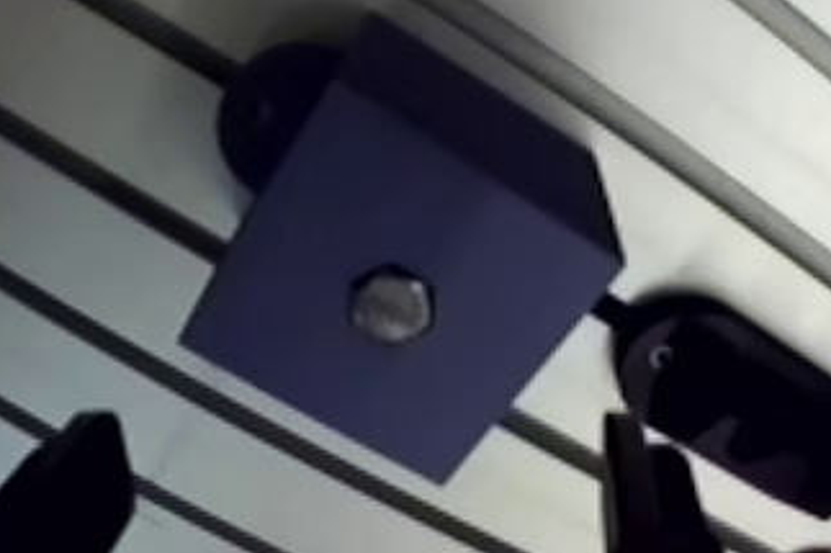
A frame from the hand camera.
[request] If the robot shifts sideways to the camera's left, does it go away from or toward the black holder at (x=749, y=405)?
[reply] away from
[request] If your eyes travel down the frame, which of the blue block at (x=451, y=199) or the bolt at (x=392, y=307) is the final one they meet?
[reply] the bolt
